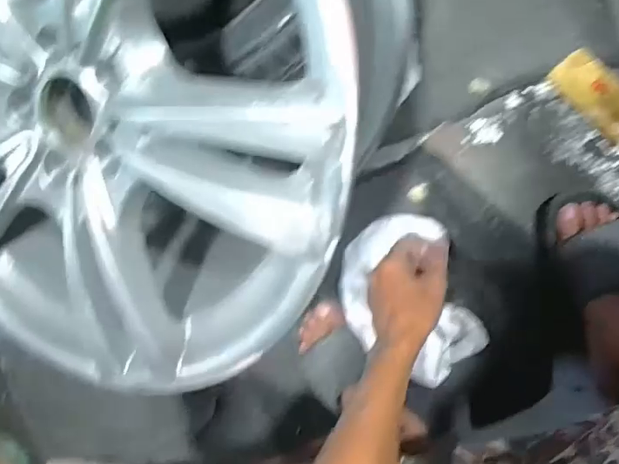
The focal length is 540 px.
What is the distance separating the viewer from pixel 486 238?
2.069ft

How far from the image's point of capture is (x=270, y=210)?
382 millimetres

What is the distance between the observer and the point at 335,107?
323 millimetres

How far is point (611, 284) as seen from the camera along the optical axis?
21.13 inches

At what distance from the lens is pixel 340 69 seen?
31.0 centimetres

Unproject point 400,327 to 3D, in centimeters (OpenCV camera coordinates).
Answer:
(8.3, 8.8, 48.3)

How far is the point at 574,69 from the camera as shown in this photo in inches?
21.79

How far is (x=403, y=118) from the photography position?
2.143 ft

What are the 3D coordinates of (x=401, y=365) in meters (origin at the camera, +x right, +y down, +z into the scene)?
(0.078, 0.115, 0.450)

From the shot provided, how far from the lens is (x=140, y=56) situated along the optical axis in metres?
0.380

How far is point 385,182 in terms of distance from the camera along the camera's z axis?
67.5cm

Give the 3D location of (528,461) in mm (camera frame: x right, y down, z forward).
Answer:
(170, 189, 381)
